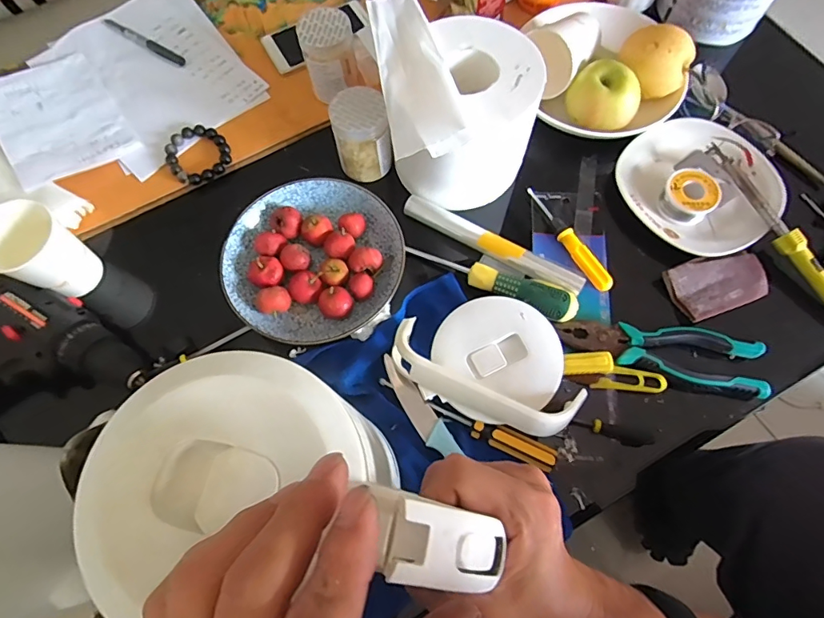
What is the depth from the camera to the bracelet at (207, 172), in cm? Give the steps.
Opposite edges: (165, 157), (232, 158)
Real size parallel to the image plane ≈ 7.8 cm
Size in pixels = sqrt((232 - 165)^2 + (158 - 157)^2) = 67 px
Focal length ≈ 470 px
Depth = focal length * real size / size in pixels = 470 * 7.8 / 67 = 54.7 cm
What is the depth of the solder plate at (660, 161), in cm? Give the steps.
Opposite edges: (640, 134), (759, 240)
Real size parallel to the image plane ≈ 17.5 cm
Size in pixels = sqrt((759 - 640)^2 + (240 - 134)^2) = 159 px
Depth = focal length * real size / size in pixels = 470 * 17.5 / 159 = 51.7 cm
